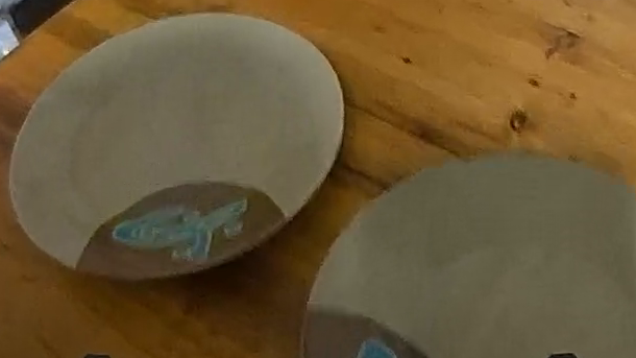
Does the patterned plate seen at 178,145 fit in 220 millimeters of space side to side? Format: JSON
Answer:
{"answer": true}
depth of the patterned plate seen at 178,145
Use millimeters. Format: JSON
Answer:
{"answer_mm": 275}
